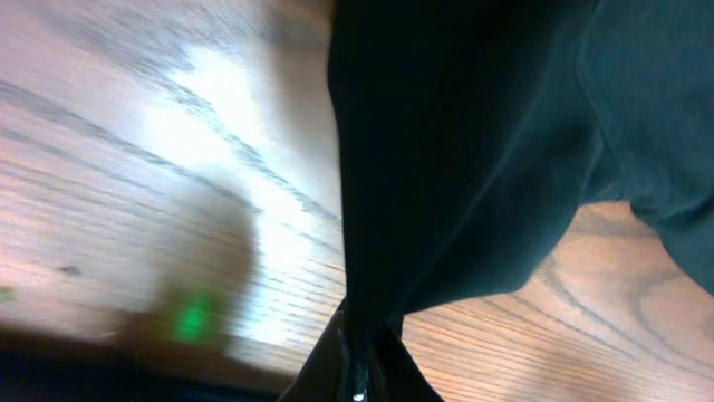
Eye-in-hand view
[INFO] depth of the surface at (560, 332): 244 millimetres
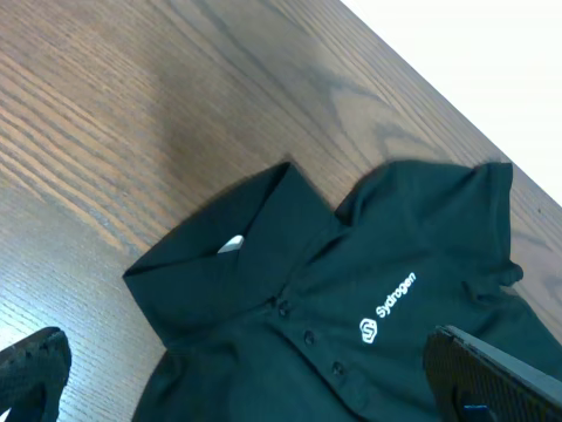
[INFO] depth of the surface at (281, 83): 386 millimetres
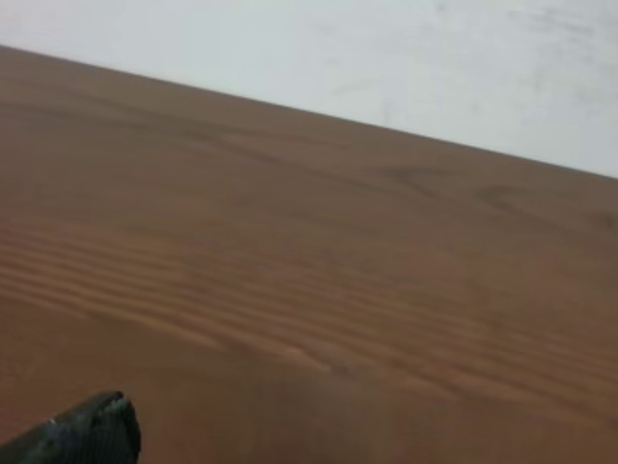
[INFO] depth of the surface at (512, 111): 563 millimetres
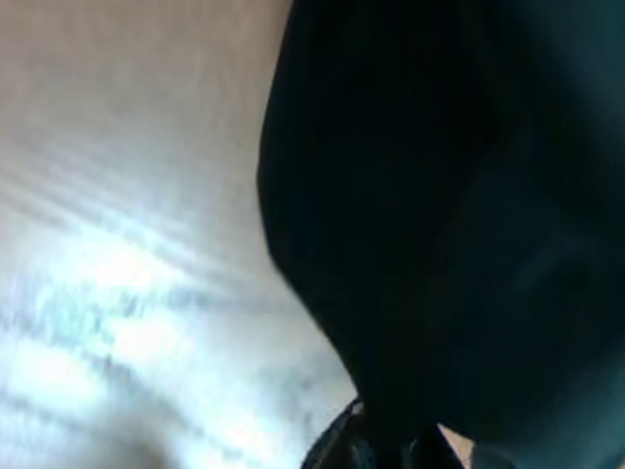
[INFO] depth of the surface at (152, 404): 276 millimetres
